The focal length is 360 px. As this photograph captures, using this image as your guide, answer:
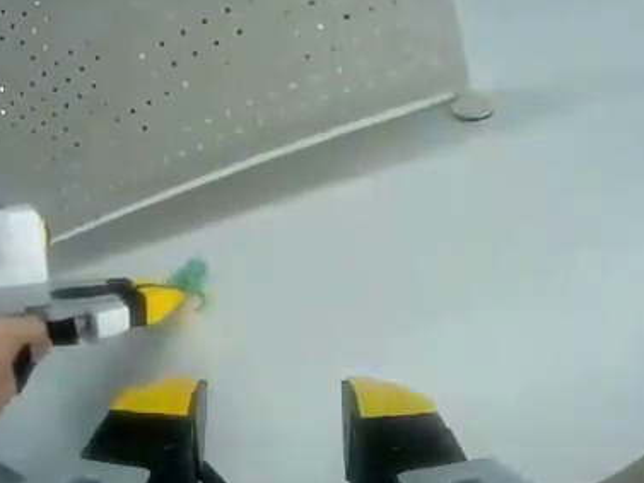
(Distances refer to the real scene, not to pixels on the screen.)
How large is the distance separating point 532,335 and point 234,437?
0.649 ft

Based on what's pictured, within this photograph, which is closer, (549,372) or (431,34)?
(549,372)

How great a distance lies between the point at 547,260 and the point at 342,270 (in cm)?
15.4

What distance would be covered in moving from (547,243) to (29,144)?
1.940ft

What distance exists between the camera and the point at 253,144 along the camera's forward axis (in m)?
0.405

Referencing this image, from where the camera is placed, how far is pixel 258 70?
339 mm

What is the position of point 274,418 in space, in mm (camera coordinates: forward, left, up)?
(213, 27, -115)

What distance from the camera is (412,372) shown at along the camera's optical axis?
0.674 ft

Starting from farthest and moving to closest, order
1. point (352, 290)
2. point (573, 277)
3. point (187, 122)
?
1. point (187, 122)
2. point (352, 290)
3. point (573, 277)

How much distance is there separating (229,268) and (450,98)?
1.001ft

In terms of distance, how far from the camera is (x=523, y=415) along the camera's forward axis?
0.162 meters

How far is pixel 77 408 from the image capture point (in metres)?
0.258

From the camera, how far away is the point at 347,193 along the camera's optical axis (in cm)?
33.3

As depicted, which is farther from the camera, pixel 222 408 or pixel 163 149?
pixel 163 149

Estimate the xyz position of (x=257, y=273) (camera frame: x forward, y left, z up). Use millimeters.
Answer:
(306, 55, -28)

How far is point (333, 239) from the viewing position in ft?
0.988

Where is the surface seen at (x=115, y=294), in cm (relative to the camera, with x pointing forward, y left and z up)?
(26.3, 16.9, -4.7)

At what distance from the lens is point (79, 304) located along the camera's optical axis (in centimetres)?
22.9

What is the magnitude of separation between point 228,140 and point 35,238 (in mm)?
261

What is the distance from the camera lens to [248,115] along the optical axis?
37.6 cm

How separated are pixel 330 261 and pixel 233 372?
11.3 centimetres

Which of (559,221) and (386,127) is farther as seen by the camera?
(386,127)

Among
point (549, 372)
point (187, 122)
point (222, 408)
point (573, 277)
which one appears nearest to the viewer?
point (549, 372)
